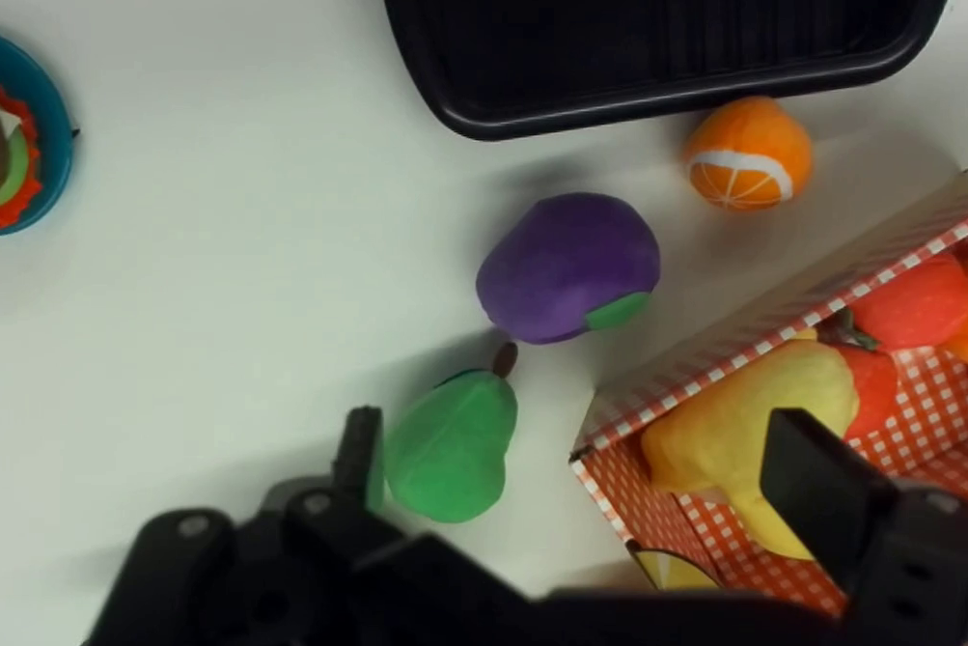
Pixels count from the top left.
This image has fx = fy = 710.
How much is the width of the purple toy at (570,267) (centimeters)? 8.6
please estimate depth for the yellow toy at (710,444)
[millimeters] 308
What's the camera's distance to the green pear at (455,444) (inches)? 13.3
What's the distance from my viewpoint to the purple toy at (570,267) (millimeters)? 314
